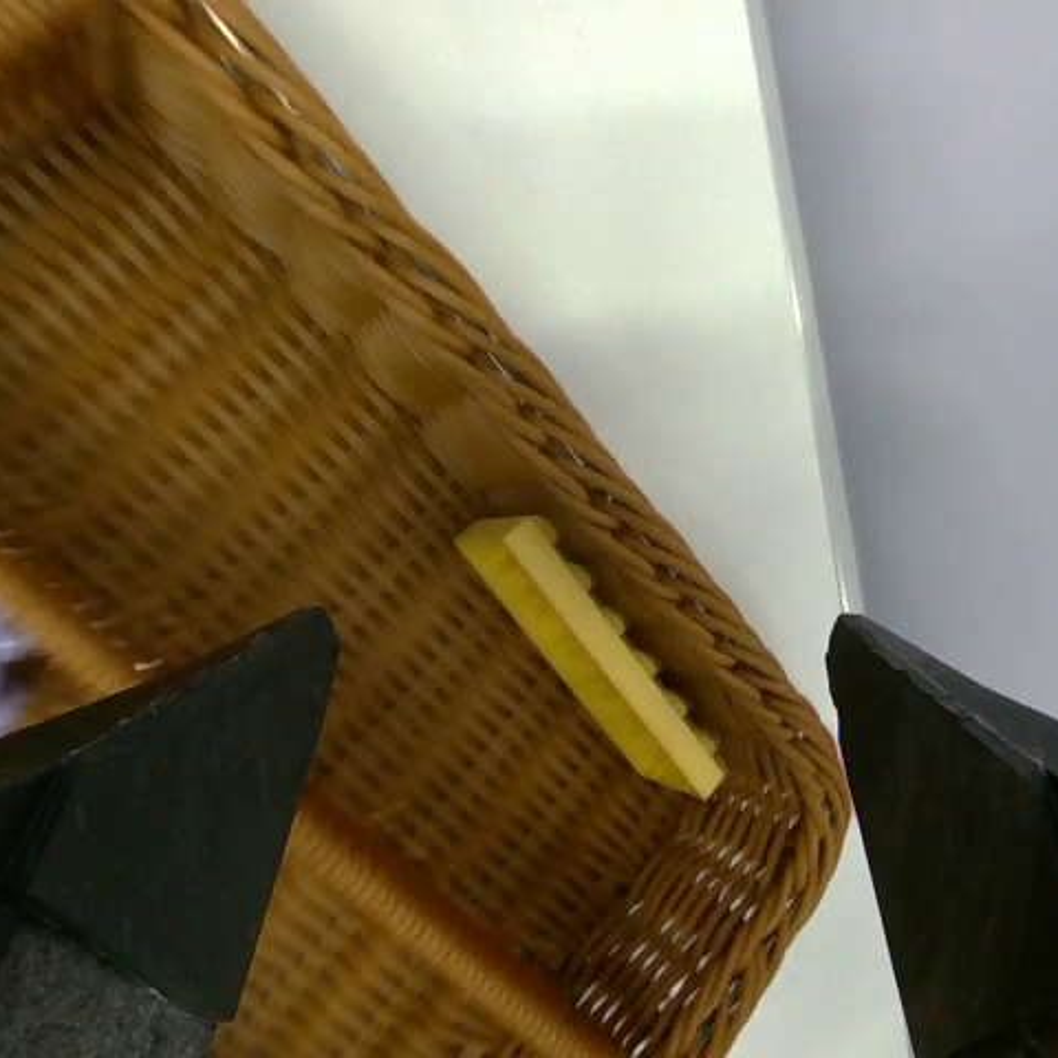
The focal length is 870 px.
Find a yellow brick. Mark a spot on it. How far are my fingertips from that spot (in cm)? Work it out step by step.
Where the fingertips would meet: at (577, 632), depth ≈ 14.9 cm
Yellow brick: at (591, 653), depth ≈ 22.6 cm
Forward = object depth − fingertip depth = 22.6 − 14.9 = 7.7 cm
Right of the fingertips ≈ 0.1 cm
Down from the fingertips ≈ 1.5 cm
Straight-line distance = √(forward² + right² + down²) = √(7.7² + 0.1² + 1.5²) = 7.8 cm
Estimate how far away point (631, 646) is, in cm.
23.1
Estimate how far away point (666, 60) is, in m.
0.261
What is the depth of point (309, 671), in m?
0.141
